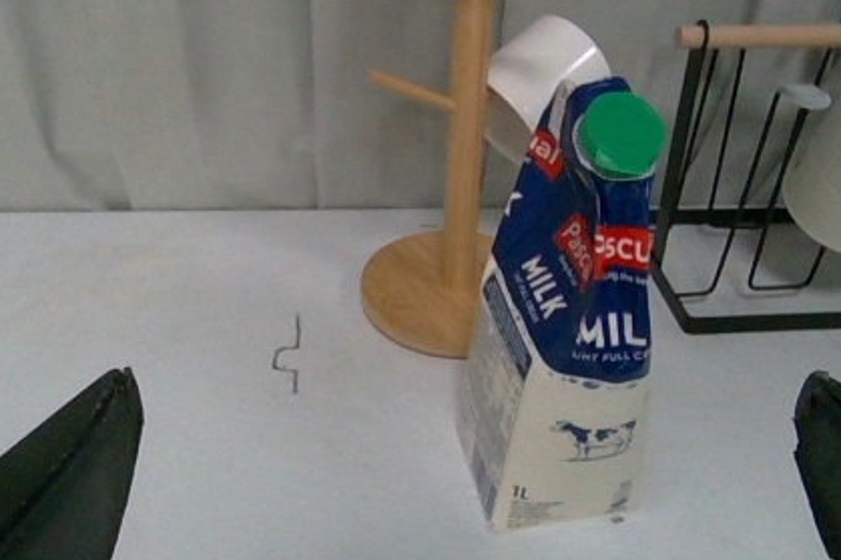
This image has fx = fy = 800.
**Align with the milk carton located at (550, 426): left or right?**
In this image, the milk carton located at (550, 426) sits on the gripper's right.

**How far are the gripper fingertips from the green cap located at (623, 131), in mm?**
The straight-line distance between the gripper tips and the green cap located at (623, 131) is 200 mm.

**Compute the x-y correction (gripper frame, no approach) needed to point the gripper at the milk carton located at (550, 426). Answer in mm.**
The in-plane displacement from the gripper axis to the milk carton located at (550, 426) amounts to 61 mm to the right and 169 mm down.

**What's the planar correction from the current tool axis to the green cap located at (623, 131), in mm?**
To line the gripper up with the green cap located at (623, 131) in its own frame, it should move 77 mm to the right and 47 mm down.

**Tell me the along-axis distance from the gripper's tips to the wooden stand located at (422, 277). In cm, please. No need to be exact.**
Moving straight along its axis, the tool tip reaches the level of the wooden stand located at (422, 277) after 35 cm.

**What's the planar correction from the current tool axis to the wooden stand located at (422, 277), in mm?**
Aligning the claw with the wooden stand located at (422, 277) in the tool frame takes 20 mm to the right and 230 mm down.

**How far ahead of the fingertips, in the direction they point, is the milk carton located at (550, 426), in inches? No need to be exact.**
In the gripper's forward direction, the gap from the tips to the milk carton located at (550, 426) measures 6 in.

